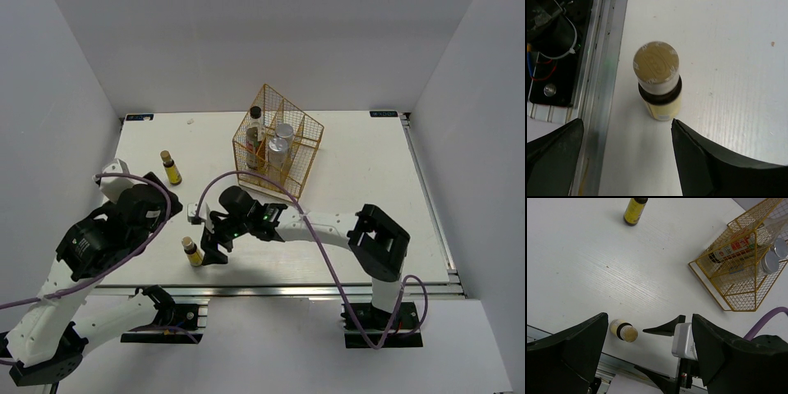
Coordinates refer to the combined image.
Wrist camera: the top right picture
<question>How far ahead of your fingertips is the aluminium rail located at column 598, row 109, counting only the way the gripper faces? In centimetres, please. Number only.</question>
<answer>8.7</answer>
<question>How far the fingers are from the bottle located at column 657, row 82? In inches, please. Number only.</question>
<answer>1.9</answer>
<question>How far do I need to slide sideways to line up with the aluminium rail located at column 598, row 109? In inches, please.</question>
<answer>1.9 to the left</answer>
